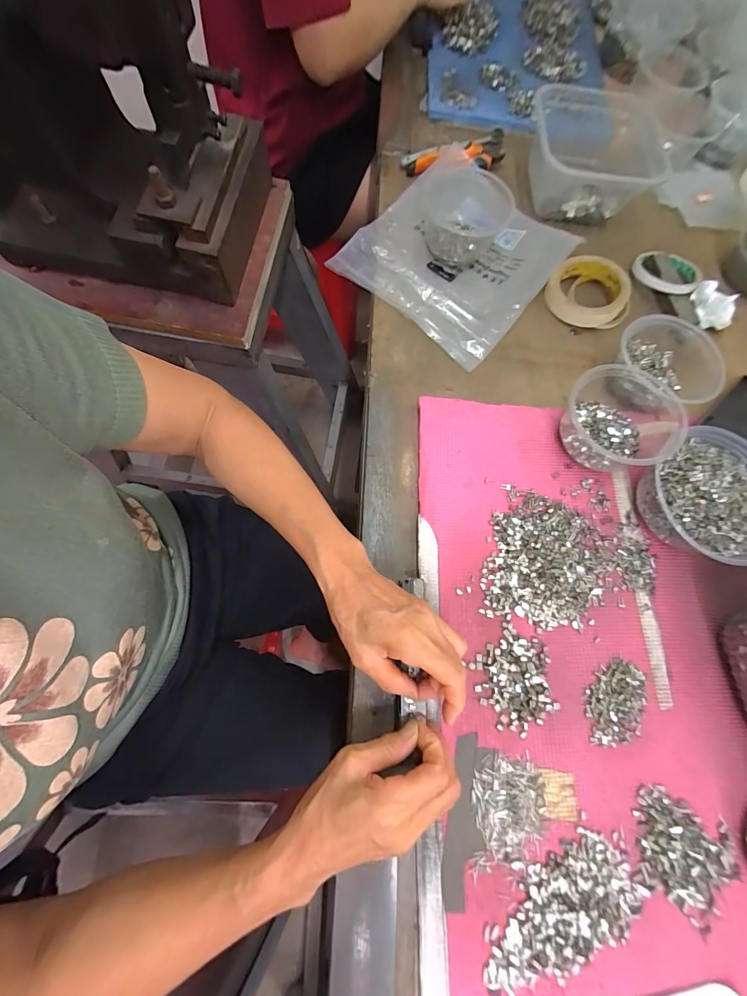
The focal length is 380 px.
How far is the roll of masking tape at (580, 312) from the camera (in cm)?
49.7
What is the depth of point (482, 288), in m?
0.476
